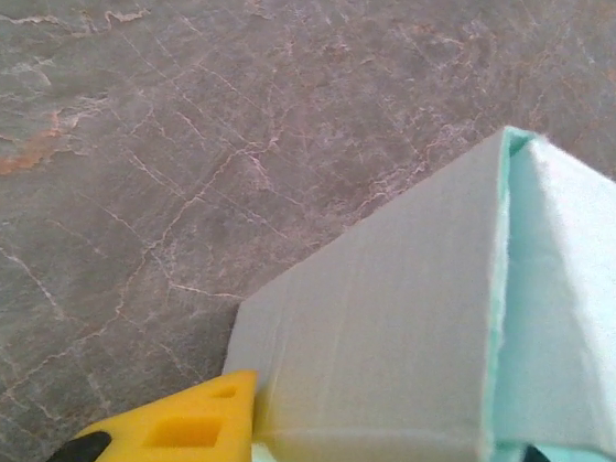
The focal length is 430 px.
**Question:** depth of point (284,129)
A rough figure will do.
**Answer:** ~17 cm

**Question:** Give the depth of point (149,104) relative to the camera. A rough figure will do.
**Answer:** ~14 cm

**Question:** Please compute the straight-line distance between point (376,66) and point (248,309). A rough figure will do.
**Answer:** ~14 cm

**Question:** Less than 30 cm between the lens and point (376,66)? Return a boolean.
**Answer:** True

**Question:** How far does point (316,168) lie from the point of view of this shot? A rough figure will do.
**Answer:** ~17 cm

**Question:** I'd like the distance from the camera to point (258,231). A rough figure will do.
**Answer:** ~15 cm

